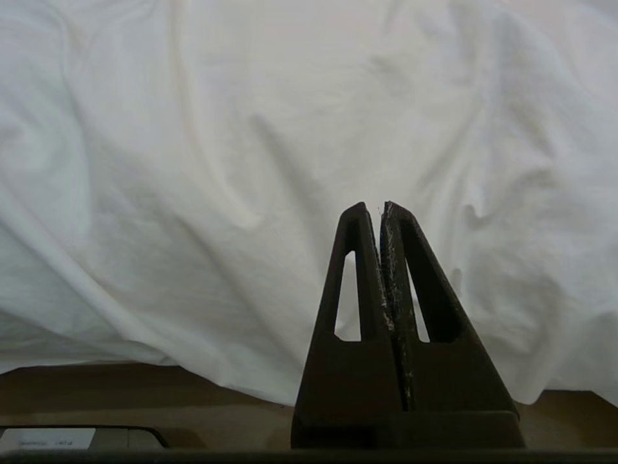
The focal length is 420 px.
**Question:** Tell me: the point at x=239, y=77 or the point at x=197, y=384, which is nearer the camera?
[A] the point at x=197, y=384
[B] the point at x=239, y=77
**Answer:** B

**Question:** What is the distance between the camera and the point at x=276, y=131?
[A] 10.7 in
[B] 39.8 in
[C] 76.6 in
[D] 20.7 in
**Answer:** A

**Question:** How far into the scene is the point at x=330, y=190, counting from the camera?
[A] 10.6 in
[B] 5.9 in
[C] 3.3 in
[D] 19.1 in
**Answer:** A

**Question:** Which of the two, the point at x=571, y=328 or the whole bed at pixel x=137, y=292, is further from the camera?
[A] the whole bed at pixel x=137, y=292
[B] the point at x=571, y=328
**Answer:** A

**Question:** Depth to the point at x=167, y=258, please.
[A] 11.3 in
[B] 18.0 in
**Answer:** A

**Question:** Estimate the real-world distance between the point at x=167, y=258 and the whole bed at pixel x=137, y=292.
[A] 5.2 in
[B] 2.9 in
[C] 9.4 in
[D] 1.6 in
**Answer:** D

